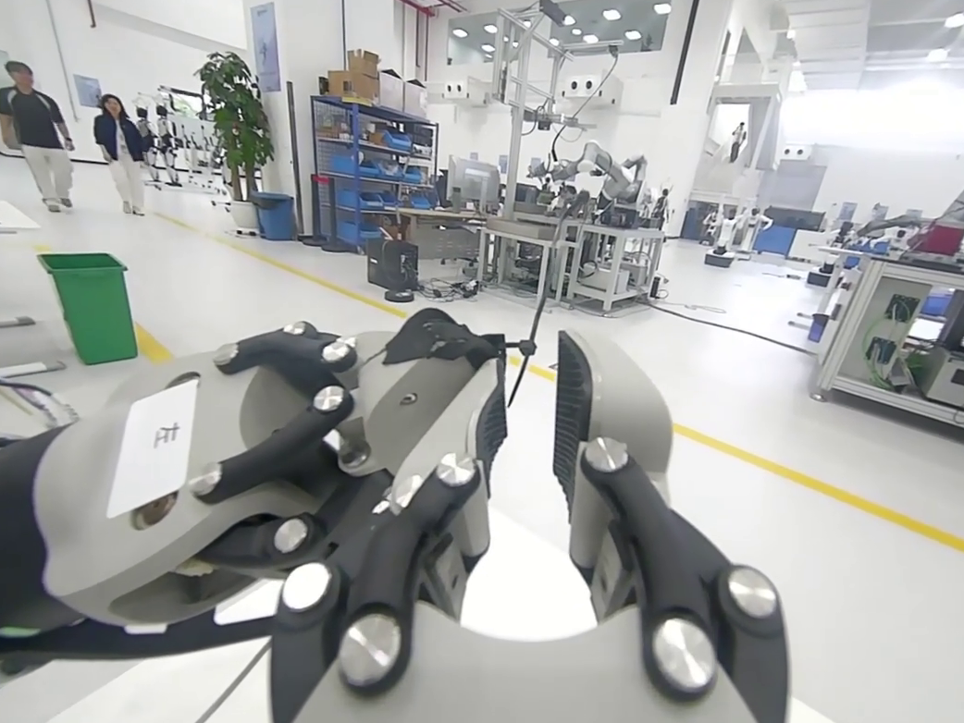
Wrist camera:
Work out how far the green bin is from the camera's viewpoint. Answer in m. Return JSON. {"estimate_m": 1.84}
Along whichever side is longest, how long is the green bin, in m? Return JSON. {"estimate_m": 0.50}
